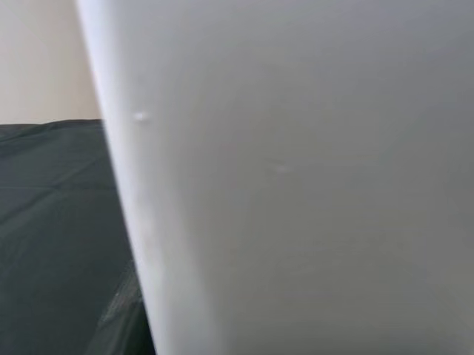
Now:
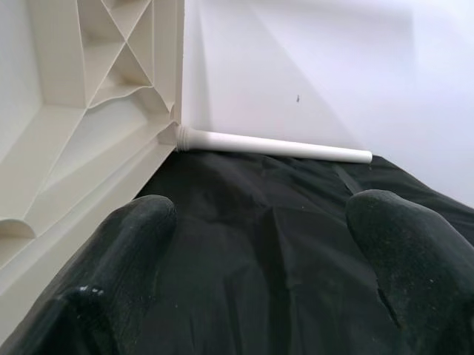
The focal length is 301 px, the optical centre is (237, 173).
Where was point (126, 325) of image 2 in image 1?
on the gripper
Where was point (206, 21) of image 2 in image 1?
out of view
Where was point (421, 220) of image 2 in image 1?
on the gripper
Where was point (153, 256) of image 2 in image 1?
on the gripper
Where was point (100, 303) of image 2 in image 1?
on the gripper
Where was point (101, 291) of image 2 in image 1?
on the gripper
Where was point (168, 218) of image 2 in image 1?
on the gripper
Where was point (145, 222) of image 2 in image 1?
on the gripper
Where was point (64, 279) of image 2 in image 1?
on the gripper
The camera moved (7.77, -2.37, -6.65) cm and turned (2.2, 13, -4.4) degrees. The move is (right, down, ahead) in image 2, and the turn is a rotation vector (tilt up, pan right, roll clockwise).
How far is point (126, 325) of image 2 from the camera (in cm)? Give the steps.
Same point in image 1: it moves with the camera, so can't triangulate
Depth by eye ≈ 6.6 cm
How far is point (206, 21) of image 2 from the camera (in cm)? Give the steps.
Same point in image 1: out of view, so can't triangulate
Depth by eye ≈ 50.9 cm
